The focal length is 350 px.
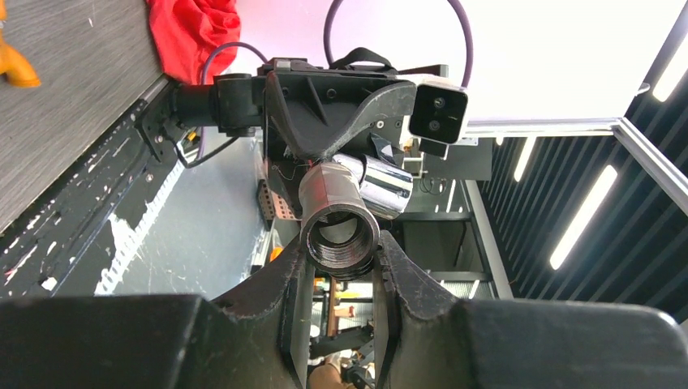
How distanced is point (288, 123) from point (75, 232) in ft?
1.000

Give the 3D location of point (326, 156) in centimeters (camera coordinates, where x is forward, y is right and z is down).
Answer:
(16.7, -0.8, -1.9)

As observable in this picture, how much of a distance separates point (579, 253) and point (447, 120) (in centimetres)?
342.5

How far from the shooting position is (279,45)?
762 millimetres

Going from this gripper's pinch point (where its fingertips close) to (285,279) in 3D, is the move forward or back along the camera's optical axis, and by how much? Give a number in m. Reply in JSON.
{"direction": "back", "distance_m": 0.060}

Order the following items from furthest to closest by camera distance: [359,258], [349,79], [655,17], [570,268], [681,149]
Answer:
[570,268]
[681,149]
[655,17]
[349,79]
[359,258]

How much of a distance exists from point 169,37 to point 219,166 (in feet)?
0.863

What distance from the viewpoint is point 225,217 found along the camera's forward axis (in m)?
0.723

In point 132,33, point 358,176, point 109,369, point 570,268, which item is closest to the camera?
point 109,369

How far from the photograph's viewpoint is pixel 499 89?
0.814 m

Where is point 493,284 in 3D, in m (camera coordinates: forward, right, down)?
(4.185, 1.799, 1.058)

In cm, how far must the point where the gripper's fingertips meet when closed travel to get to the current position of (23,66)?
30.9

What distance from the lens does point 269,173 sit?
225 mm

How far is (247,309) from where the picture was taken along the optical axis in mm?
68

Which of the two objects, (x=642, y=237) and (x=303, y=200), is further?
(x=642, y=237)

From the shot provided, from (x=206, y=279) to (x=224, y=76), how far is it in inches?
14.30

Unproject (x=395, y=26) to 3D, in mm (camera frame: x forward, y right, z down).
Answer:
(724, 108, -354)

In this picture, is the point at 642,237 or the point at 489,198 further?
the point at 489,198

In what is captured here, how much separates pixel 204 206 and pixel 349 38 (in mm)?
457

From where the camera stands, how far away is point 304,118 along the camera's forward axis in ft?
0.633

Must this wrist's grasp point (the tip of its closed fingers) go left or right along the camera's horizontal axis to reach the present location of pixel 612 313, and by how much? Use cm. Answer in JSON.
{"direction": "right", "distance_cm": 2.8}

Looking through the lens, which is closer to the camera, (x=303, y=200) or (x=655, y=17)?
(x=303, y=200)

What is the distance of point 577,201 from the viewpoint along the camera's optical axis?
121.30 inches

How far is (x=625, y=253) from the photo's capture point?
251.7 cm

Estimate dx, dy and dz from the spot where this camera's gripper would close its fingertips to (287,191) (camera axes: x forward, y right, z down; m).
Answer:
(0.045, -0.029, -0.021)

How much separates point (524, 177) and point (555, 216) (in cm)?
68.0

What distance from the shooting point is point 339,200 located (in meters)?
0.122
